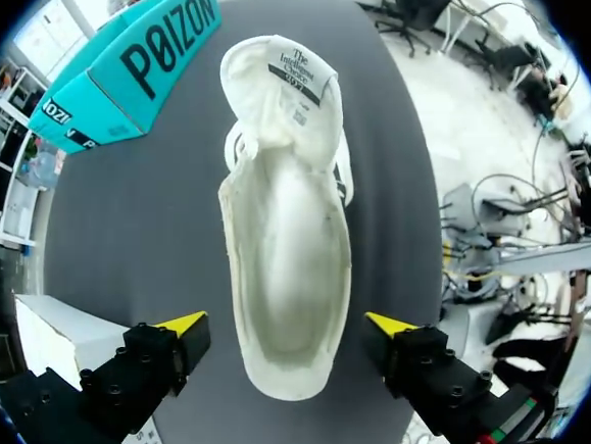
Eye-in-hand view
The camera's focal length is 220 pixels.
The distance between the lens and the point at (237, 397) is 6.9 inches.
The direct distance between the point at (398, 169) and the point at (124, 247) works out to 14.3 inches.
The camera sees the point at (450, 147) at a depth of 44.4 inches.
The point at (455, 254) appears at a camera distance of 31.7 inches.
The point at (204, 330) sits 3.9 inches from the camera.
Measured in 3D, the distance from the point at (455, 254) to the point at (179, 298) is 42.3 inches.
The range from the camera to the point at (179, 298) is 8.0 inches.
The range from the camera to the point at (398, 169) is 9.4 inches.
